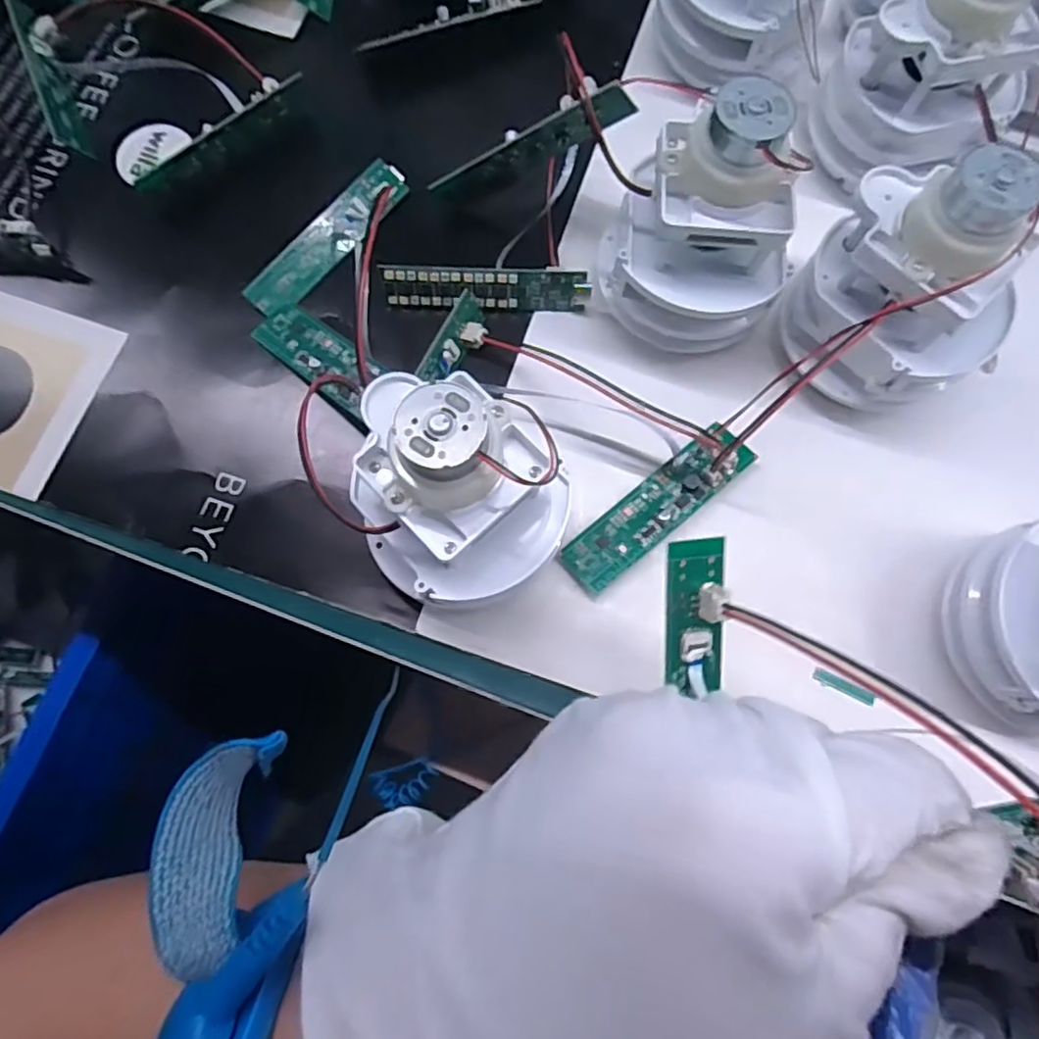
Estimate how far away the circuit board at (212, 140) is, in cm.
27.8
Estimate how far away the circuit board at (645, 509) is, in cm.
24.1
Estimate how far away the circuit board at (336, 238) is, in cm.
27.1
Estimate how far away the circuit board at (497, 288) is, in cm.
26.2
